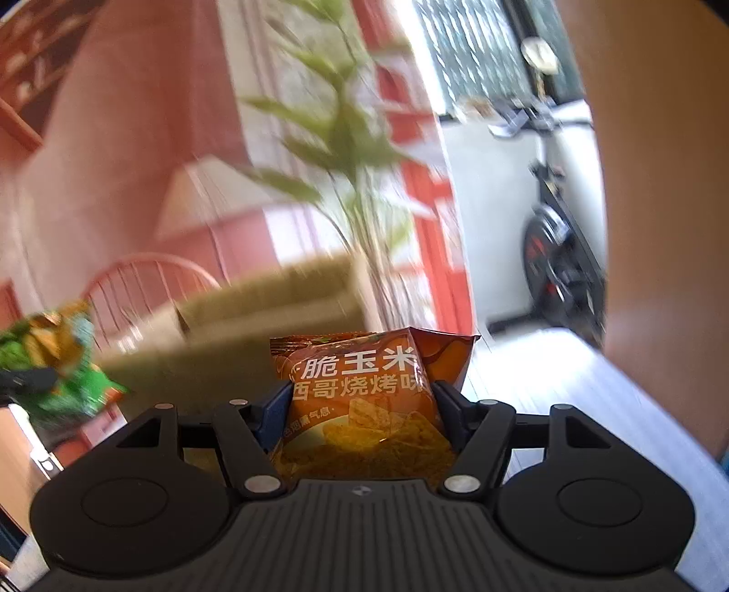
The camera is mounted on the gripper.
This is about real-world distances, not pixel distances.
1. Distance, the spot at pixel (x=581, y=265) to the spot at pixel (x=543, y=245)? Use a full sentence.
The actual distance between the spot at pixel (x=581, y=265) and the spot at pixel (x=543, y=245) is close to 9.6 in.
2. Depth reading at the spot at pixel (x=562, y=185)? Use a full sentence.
From the viewpoint of this photo, the spot at pixel (x=562, y=185) is 41.8 in away.
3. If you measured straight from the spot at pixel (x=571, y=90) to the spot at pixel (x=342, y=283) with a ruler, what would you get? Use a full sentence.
Measured point to point, the spot at pixel (x=571, y=90) and the spot at pixel (x=342, y=283) are 60.3 in apart.
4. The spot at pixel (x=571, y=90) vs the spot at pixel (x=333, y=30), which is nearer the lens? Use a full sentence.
The nearer to the camera, of the spot at pixel (x=571, y=90) and the spot at pixel (x=333, y=30), is the spot at pixel (x=333, y=30).
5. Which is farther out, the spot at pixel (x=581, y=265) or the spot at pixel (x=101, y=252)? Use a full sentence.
Of the pair the spot at pixel (x=581, y=265) and the spot at pixel (x=101, y=252), the one farther out is the spot at pixel (x=581, y=265).
